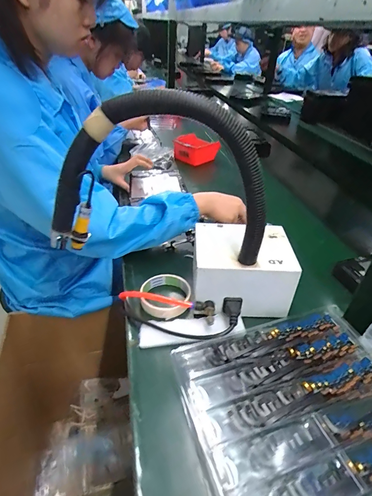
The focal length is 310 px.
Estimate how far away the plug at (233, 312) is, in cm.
47.6
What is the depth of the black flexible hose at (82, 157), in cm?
39.9
